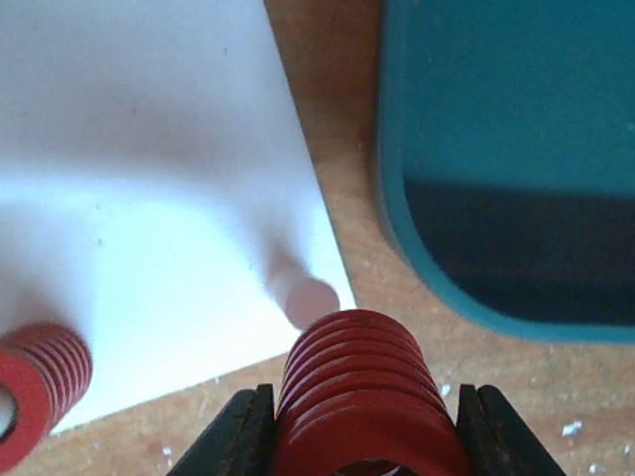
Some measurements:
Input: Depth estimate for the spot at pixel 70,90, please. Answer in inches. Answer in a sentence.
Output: The camera sees the spot at pixel 70,90 at a depth of 7.6 in.
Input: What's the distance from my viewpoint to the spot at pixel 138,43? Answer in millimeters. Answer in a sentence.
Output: Measured from the camera, the spot at pixel 138,43 is 197 mm away.
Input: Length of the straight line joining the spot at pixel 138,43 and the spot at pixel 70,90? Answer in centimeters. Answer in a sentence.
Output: The vector from the spot at pixel 138,43 to the spot at pixel 70,90 has a length of 2.7 cm.
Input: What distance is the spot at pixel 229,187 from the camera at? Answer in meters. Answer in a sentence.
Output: The z-distance from the camera to the spot at pixel 229,187 is 0.201 m.
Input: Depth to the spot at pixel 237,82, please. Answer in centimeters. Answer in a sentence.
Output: The spot at pixel 237,82 is at a depth of 20.1 cm.
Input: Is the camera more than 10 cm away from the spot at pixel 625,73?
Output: yep
